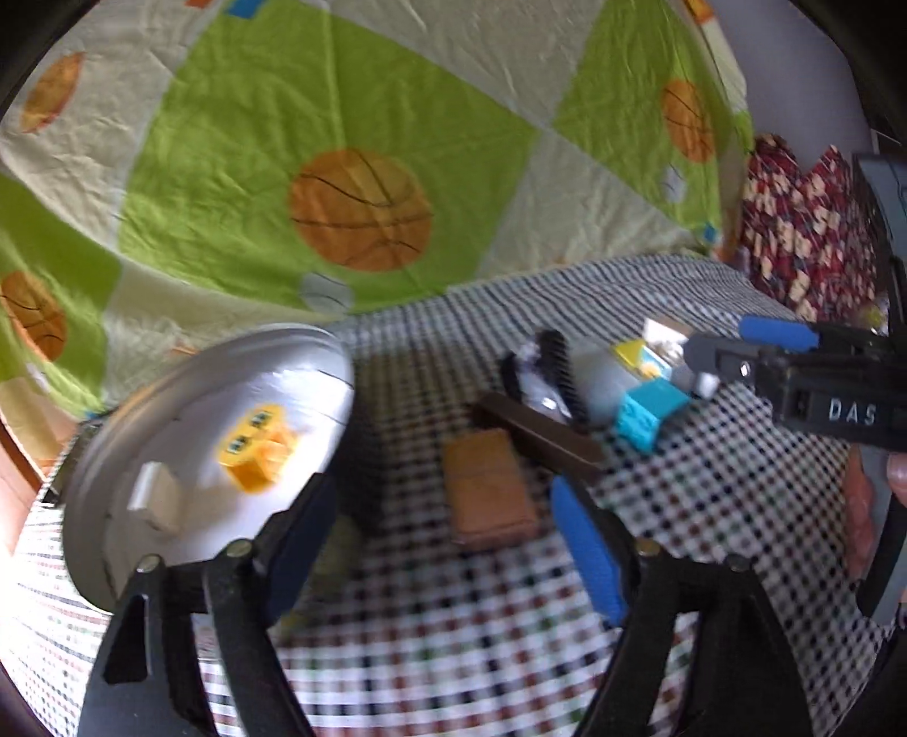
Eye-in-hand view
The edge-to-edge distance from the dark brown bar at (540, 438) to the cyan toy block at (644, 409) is 3.4 cm.
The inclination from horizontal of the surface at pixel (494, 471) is 3 deg.
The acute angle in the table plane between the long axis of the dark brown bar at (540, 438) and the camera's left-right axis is 45 deg.
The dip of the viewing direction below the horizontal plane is 33 deg.
